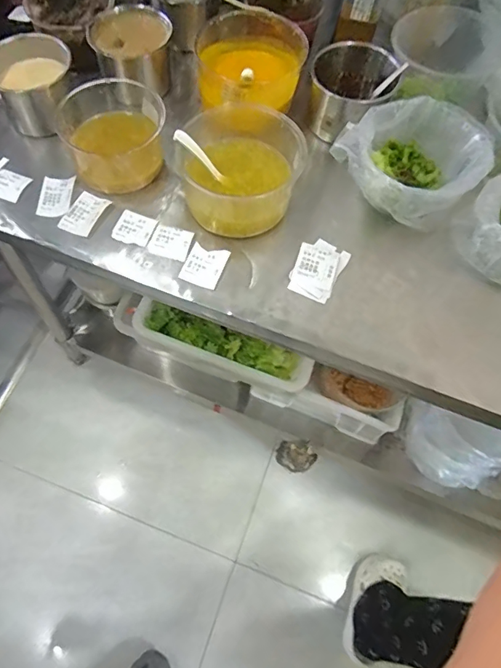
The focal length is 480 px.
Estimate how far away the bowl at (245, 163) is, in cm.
68.6
